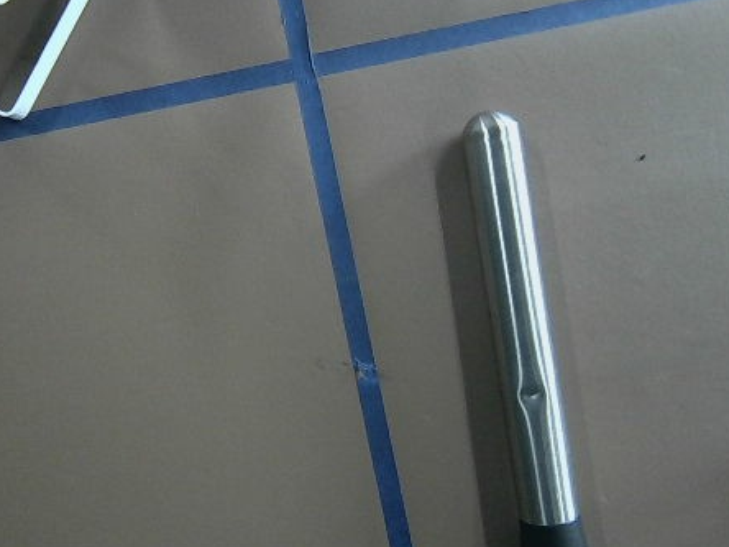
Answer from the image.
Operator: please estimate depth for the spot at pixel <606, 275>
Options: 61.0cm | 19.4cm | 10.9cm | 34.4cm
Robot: 34.4cm
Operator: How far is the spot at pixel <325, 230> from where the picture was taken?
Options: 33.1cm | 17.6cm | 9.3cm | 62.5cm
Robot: 33.1cm
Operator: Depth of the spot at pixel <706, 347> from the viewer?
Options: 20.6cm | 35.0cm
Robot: 35.0cm
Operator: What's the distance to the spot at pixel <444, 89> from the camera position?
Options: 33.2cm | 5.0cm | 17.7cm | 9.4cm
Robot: 33.2cm
